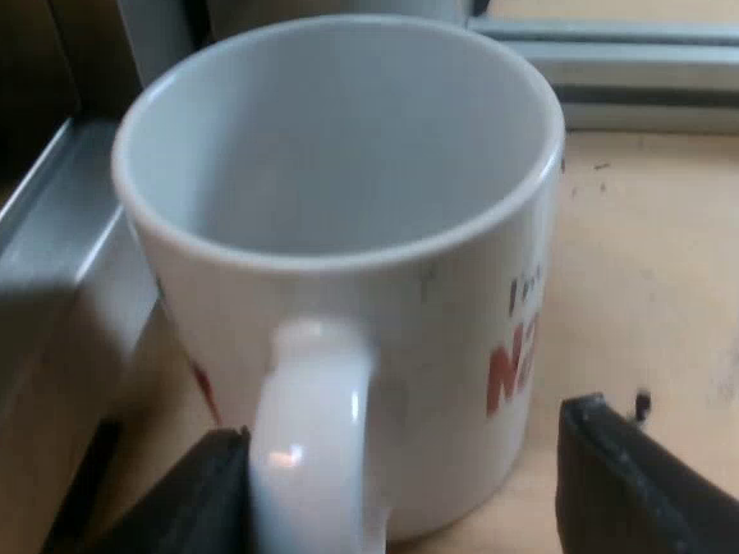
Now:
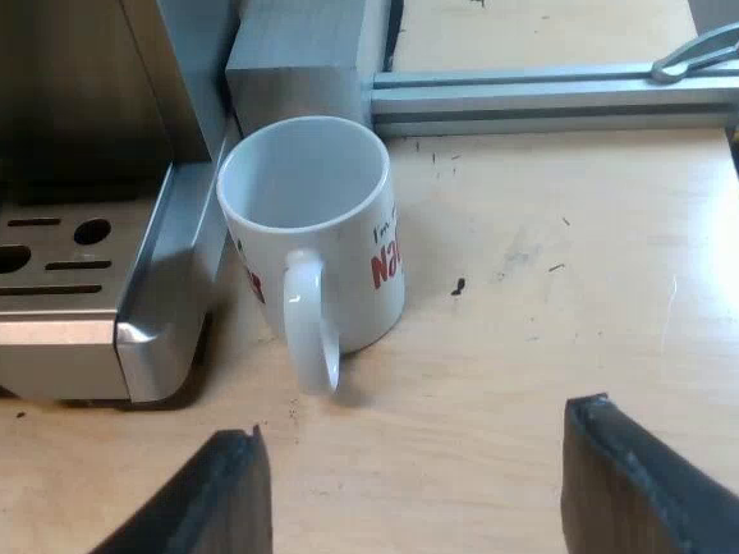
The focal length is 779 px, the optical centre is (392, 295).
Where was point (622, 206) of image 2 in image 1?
out of view
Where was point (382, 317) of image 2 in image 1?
[489, 474]
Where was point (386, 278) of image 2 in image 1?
[511, 393]
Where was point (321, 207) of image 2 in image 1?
[365, 222]
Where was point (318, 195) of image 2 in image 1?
[364, 193]
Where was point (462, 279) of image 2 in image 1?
[644, 392]
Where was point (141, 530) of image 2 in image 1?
on the gripper
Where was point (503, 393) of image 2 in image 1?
out of view
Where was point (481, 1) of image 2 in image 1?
out of view
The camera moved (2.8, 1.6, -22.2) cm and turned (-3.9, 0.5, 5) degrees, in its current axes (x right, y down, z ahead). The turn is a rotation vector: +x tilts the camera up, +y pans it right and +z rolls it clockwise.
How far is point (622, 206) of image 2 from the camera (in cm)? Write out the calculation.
Match in image 1: out of view, so can't triangulate
Estimated depth ~ 46.0 cm
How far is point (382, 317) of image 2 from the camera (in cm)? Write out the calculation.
Match in image 1: (489, 474)
Lens distortion: small
Without the rotation = (489, 474) rotated by (3.9, -0.5, -5) degrees = (494, 410)
Parallax in x = 494 - 382 = 112 px
Pixels from centre = 494 - 392 = 102 px
Depth = (focal length * move right - pixels from centre * move ahead) / parallax = (779 * 2.8 - 102 * (-22.2)) / 112 = (2181.2 - (-2264.4)) / 112 = 4445.6 / 112 = 39.7 cm
